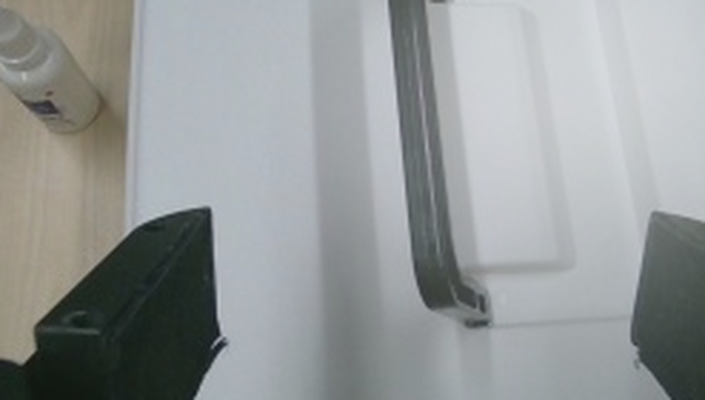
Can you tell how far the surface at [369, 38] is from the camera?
18.1 centimeters
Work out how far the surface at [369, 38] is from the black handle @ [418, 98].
5.7 centimeters
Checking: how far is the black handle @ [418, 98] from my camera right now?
13.1 centimeters
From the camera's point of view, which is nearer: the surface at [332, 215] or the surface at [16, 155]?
the surface at [332, 215]
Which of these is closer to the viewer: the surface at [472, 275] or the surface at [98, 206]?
the surface at [472, 275]
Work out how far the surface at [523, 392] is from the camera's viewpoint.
15.4 centimeters
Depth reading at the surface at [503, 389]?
15.3 centimeters
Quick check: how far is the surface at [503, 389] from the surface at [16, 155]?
26.7 centimeters
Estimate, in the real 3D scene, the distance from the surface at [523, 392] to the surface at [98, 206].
23.0 centimeters
